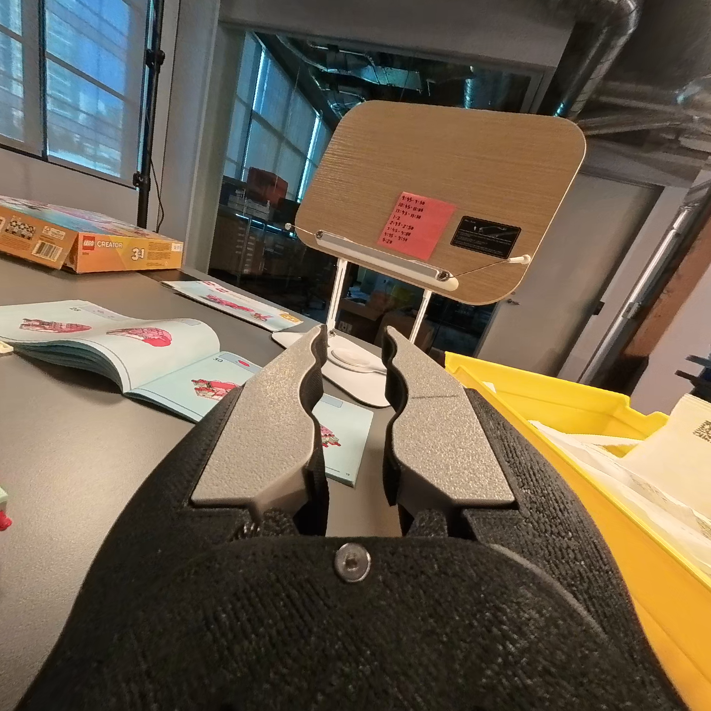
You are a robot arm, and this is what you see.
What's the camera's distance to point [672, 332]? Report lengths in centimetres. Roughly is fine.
About 244 centimetres.
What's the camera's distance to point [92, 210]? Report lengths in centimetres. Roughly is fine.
About 269 centimetres.
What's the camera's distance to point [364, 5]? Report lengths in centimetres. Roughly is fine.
About 234 centimetres.
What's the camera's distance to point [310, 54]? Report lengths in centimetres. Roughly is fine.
About 321 centimetres.
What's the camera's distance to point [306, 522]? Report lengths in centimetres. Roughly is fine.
About 18 centimetres.
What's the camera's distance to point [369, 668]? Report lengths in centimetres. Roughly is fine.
About 4 centimetres.
